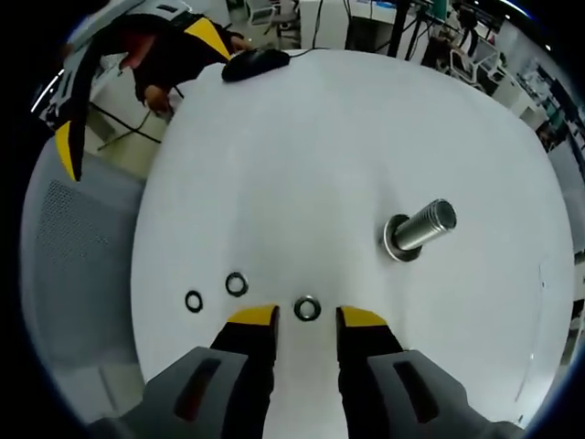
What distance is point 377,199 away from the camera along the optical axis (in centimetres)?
15.3

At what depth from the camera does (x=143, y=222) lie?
156 millimetres

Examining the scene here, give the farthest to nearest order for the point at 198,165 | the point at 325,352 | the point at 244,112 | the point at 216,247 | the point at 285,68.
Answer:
1. the point at 285,68
2. the point at 244,112
3. the point at 198,165
4. the point at 216,247
5. the point at 325,352

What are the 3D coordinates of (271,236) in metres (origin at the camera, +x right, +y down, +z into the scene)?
(-0.021, 0.010, 0.147)

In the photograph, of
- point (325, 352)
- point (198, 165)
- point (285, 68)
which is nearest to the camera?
point (325, 352)

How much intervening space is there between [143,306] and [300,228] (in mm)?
170

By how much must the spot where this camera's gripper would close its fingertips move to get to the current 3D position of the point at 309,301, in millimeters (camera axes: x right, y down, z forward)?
(3, -6, 6)

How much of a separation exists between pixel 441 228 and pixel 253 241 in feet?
0.415

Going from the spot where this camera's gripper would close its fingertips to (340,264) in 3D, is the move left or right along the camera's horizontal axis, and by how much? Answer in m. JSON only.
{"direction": "right", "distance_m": 0.026}

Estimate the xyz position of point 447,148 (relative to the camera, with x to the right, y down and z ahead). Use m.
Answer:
(0.180, -0.091, 0.172)

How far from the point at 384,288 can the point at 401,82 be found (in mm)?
302

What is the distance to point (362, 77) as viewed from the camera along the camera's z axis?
21.5 centimetres

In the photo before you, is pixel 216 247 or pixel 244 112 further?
pixel 244 112

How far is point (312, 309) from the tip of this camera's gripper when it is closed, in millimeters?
6

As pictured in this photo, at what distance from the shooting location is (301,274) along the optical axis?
13.7 cm

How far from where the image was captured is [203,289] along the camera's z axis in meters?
0.136

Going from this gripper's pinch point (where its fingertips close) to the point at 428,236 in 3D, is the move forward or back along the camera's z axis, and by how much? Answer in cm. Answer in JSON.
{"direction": "back", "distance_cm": 3.3}

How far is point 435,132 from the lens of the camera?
18.0 centimetres

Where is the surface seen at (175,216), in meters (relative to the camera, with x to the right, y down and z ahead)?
(-0.116, -0.007, 0.156)

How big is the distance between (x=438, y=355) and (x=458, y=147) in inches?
9.43

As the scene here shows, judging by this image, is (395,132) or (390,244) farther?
(395,132)

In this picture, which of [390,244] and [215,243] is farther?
[215,243]

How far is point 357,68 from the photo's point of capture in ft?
0.738

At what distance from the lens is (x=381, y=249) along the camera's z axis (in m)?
0.140

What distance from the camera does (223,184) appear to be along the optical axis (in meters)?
0.163

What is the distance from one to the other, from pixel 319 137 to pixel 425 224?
13.0 centimetres

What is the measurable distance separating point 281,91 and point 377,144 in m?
0.138
